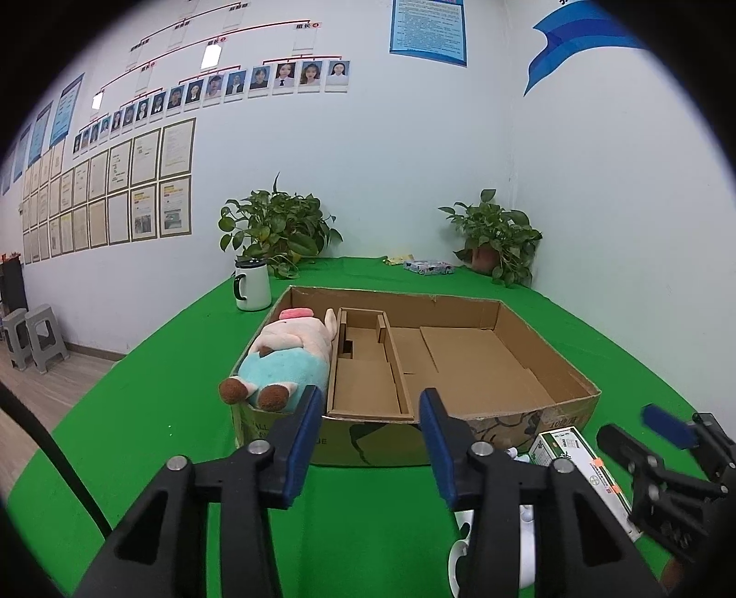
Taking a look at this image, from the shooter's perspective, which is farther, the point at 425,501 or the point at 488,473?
the point at 425,501

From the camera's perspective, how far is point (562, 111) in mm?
682

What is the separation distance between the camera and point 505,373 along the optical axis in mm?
430

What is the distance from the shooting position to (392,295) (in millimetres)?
555

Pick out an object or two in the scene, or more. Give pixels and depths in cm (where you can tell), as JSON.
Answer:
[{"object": "table", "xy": [161, 414], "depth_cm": 28.1}, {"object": "staff chart", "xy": [221, 83]}]

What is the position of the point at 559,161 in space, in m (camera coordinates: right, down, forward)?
(0.735, -0.613, 0.796)

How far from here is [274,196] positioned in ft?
3.500

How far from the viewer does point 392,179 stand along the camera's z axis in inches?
46.71

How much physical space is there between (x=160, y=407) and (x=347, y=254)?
1118mm

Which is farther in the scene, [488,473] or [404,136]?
[404,136]

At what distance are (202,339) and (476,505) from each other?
554 millimetres

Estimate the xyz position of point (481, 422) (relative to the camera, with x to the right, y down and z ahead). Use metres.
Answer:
(0.105, 0.098, 0.242)

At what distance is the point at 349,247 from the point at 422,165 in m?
0.526

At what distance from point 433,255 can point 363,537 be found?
128.9 cm

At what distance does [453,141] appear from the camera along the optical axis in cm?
111.1

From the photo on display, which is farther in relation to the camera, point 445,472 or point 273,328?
point 273,328

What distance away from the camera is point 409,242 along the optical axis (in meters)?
1.306

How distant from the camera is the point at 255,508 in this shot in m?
0.051
